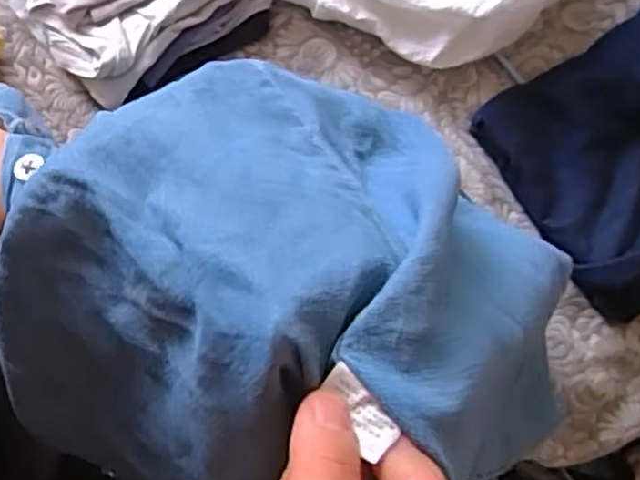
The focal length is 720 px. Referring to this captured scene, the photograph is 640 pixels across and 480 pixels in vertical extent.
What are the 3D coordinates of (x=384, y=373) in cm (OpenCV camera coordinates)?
(1.6, 3.4, 19.1)

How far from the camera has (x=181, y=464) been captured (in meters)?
0.244

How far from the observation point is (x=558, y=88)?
1.911ft

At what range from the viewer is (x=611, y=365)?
1.902 ft

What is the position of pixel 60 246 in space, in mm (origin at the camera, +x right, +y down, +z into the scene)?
(-84, 2, 225)

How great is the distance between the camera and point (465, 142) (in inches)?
22.98

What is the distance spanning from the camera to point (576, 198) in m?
0.582

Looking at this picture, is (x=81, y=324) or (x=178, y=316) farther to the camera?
(x=81, y=324)

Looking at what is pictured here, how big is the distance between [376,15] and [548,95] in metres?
0.148

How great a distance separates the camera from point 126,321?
0.747ft

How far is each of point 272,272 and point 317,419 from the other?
3.9 cm

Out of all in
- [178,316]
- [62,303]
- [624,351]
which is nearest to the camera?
[178,316]

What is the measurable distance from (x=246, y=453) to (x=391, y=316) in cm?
5.7

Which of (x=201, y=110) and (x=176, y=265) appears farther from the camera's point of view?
(x=201, y=110)

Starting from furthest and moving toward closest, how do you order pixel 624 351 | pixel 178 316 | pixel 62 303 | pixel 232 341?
pixel 624 351
pixel 62 303
pixel 178 316
pixel 232 341

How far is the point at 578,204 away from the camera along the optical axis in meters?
0.583

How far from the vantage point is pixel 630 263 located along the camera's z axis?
1.798 feet

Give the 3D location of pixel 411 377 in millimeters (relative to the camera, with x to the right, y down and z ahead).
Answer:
(23, 36, 195)

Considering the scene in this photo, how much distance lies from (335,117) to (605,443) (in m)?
0.437

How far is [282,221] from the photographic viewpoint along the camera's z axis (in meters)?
0.207

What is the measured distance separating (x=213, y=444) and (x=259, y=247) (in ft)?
0.210

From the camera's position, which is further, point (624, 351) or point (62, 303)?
point (624, 351)

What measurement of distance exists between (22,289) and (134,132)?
6.4 centimetres
